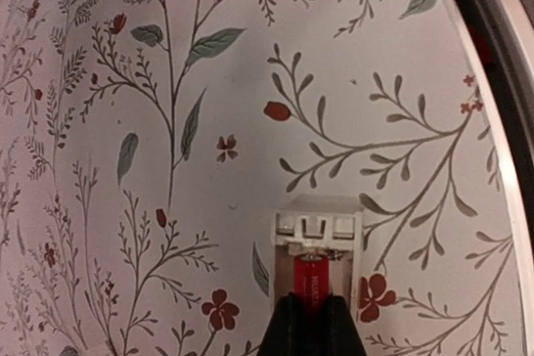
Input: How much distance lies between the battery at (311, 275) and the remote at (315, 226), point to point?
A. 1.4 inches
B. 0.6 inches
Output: B
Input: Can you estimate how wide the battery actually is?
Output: 0.4 inches.
